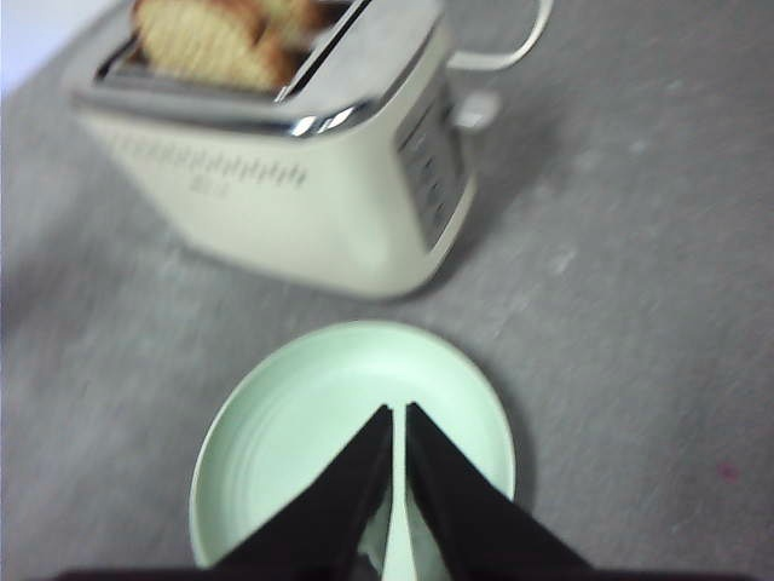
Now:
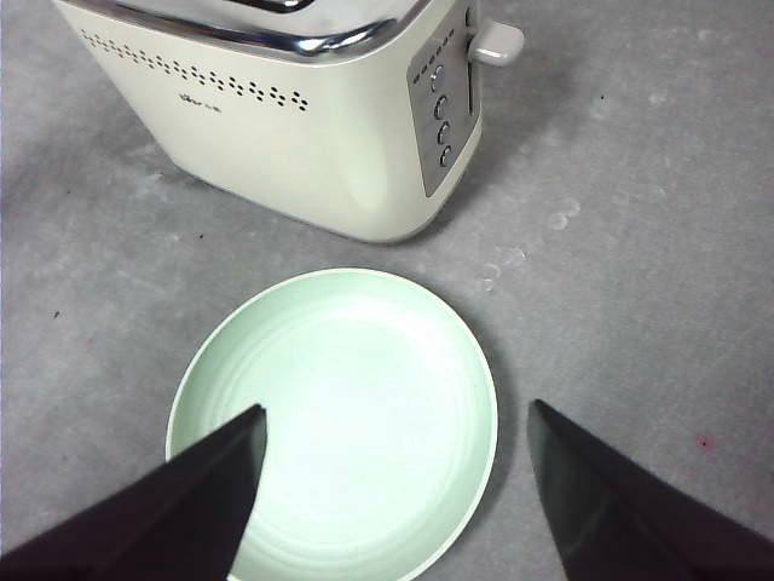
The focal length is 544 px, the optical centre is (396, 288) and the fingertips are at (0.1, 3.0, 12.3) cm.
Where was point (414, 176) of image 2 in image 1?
[412, 235]
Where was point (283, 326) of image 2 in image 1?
[298, 384]
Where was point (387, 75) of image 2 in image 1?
[373, 149]
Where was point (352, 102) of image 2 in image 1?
[344, 175]
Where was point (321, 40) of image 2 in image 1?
[309, 123]
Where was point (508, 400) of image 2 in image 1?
[525, 441]
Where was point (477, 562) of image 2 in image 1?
out of view
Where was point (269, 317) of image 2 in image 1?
[284, 377]
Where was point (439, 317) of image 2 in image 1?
[448, 364]
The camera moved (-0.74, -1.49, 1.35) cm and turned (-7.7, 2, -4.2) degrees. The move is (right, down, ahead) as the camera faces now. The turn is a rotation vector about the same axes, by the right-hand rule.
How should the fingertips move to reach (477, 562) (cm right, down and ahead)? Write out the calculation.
In image 1: out of view, so can't triangulate
Depth ≈ 30.1 cm
Right of the camera ≈ 4.4 cm
Down from the camera ≈ 15.0 cm
Offset = (right, down, depth) - fingertips = (4.4, 15.0, 30.1) - (0.1, 3.0, 12.3) = (4.3, 12.0, 17.8) cm
Between the fingers? no
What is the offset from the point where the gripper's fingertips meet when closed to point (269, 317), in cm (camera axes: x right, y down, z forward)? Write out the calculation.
In image 1: (284, 377)
Lens distortion: small
With the camera's turn undone = (284, 377) rotated by (7.7, -2, 4.2) degrees = (262, 295)
Shift in y = 295 - 317 = -22 px
Pixels from centre = 295 - 288 = 7 px
Depth = (focal length * move down - pixels from centre * move ahead) / shift = (544 * (-1.49) - 7 * 1.35) / (-22) = (-810.56 - 9.45) / (-22) = -820.01 / (-22) = 37.3 cm
Right of the camera = (x - centre x) * depth / focal length = (269 - 396) * 37.3 / 544 = -8.7 cm
Down from the camera = (y - centre y) * depth / focal length = (317 - 288) * 37.3 / 544 = 2.0 cm
Offset = (right, down, depth) - fingertips = (-8.7, 2.0, 37.3) - (0.1, 3.0, 12.3) = (-8.8, -1.0, 25.0) cm
Between the fingers? no
